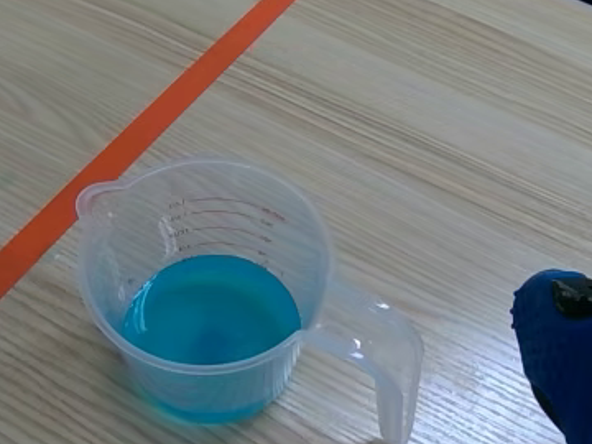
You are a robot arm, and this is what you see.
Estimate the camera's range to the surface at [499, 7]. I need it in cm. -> 49.6 cm
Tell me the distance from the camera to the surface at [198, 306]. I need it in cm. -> 30.6 cm
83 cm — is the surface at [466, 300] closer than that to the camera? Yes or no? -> yes
